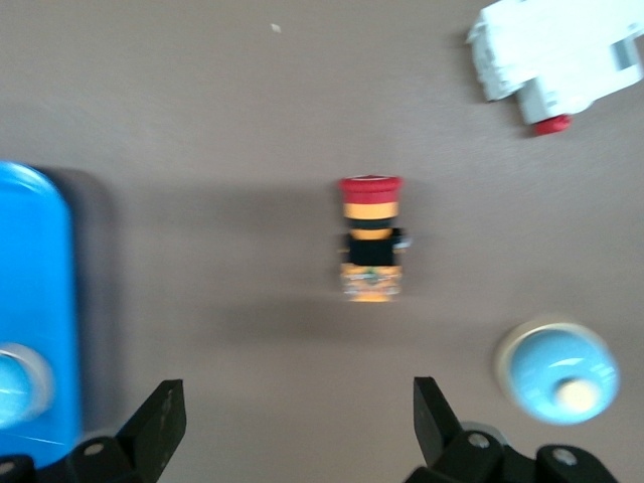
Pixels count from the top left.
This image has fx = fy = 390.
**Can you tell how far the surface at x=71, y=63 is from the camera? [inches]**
10.8in

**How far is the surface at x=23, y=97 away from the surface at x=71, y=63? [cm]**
4.7cm

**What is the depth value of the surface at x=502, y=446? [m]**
0.103m

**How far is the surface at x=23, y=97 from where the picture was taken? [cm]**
28.3cm

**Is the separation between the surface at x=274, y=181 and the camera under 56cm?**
Yes

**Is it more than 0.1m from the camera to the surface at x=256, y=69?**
Yes

